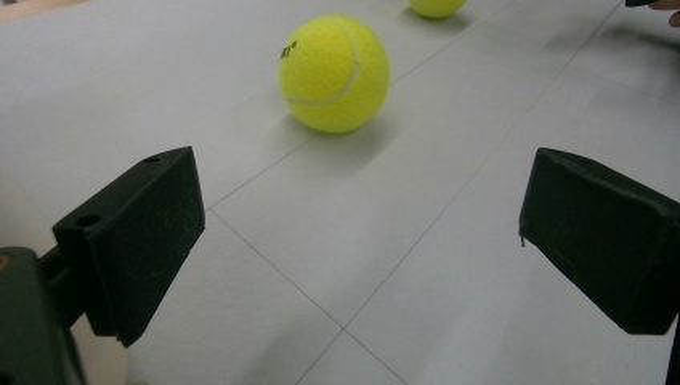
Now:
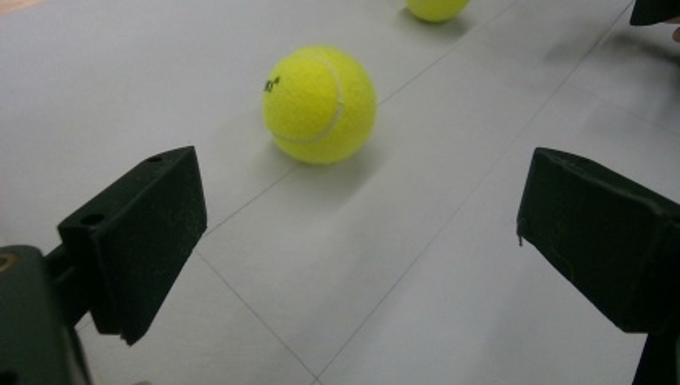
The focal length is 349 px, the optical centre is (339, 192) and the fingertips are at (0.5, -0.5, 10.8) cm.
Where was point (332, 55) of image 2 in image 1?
[348, 19]
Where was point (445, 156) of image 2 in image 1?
[456, 128]
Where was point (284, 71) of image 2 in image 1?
[301, 34]
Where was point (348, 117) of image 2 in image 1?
[365, 77]
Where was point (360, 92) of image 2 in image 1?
[375, 53]
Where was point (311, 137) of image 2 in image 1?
[329, 96]
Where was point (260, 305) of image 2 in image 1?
[281, 261]
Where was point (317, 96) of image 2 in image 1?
[334, 55]
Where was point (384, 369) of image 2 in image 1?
[413, 319]
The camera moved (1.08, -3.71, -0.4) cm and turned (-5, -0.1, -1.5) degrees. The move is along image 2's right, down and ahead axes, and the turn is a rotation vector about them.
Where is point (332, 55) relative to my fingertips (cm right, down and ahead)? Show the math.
Match in image 1: (348, 19)
Lens distortion: small
Corrected for the turn = (348, 19) rotated by (5, 0.1, 1.5) degrees = (354, -20)
Parallax in y = -20 - 55 = -75 px
Pixels from centre = -20 - 192 = -212 px
Depth = (focal length × move down - pixels from centre × move ahead) / parallax = (349 × (-3.71) - (-212) × (-0.4)) / (-75) = (-1294.79 - 84.8) / (-75) = -1379.59 / (-75) = 18.4 cm
Right of the camera = (x - centre x) × depth / focal length = (332 - 339) × 18.4 / 349 = -0.4 cm
Down from the camera = (y - centre y) × depth / focal length = (55 - 192) × 18.4 / 349 = -7.2 cm
From the fingertips = (right, down, depth) - fingertips = (-0.4, -7.2, 18.4) - (0.5, -0.5, 10.8) = (-0.9, -6.7, 7.6) cm
Is that point where the fingertips would close? no
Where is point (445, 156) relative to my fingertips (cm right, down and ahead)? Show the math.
Match in image 1: (456, 128)
Lens distortion: small
Corrected for the turn = (456, 128) rotated by (5, 0.1, 1.5) degrees = (461, 99)
Parallax in y = 99 - 156 = -57 px
Pixels from centre = 99 - 192 = -93 px
Depth = (focal length × move down - pixels from centre × move ahead) / parallax = (349 × (-3.71) - (-93) × (-0.4)) / (-57) = (-1294.79 - 37.2) / (-57) = -1331.99 / (-57) = 23.4 cm
Right of the camera = (x - centre x) × depth / focal length = (445 - 339) × 23.4 / 349 = 7.1 cm
Down from the camera = (y - centre y) × depth / focal length = (156 - 192) × 23.4 / 349 = -2.4 cm
From the fingertips = (right, down, depth) - fingertips = (7.1, -2.4, 23.4) - (0.5, -0.5, 10.8) = (6.6, -1.9, 12.6) cm
Is that point where the fingertips would close? no
